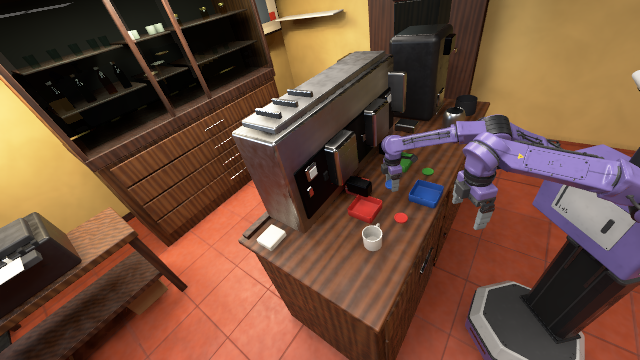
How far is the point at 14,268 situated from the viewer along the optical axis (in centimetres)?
126.3

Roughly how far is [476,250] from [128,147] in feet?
9.635

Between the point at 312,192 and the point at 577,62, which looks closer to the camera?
the point at 312,192

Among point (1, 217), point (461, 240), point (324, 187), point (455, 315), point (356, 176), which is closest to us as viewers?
point (324, 187)

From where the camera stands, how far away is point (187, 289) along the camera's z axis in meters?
2.176

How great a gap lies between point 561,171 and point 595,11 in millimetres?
2779

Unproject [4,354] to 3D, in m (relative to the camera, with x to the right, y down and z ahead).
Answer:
(-2.099, 1.161, 1.665)

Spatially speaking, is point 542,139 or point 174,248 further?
point 174,248

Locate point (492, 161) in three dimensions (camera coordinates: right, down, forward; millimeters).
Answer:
(384, -41, 558)

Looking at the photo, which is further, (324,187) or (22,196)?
(22,196)

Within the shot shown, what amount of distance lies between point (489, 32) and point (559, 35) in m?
0.568

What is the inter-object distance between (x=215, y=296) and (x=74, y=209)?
190.9 cm

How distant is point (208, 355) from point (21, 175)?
236.3 centimetres

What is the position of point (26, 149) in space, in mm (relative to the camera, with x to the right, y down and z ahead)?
(-2637, -274, 2248)

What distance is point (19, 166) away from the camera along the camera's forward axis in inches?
88.29

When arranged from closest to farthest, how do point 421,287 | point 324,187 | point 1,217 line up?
point 324,187 < point 421,287 < point 1,217

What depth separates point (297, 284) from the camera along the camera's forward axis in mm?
1208

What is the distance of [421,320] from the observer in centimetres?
167.3

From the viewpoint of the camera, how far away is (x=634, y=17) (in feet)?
6.583

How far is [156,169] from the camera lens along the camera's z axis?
227.8cm

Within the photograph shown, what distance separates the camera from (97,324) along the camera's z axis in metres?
1.711

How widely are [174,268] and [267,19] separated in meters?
3.404

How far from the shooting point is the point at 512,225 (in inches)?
82.21
